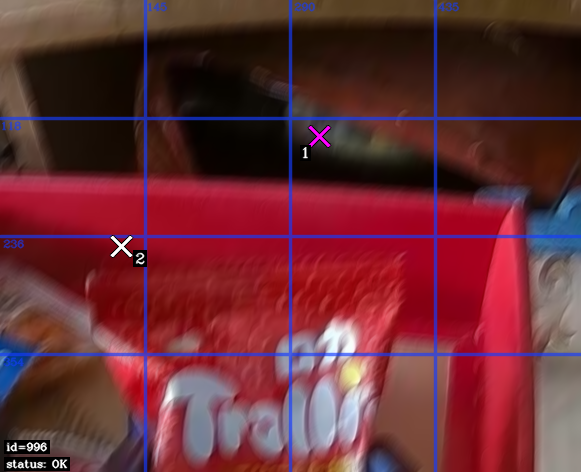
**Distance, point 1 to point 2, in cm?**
17.0 cm

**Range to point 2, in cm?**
27.0 cm

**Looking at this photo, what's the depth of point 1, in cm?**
39.9 cm

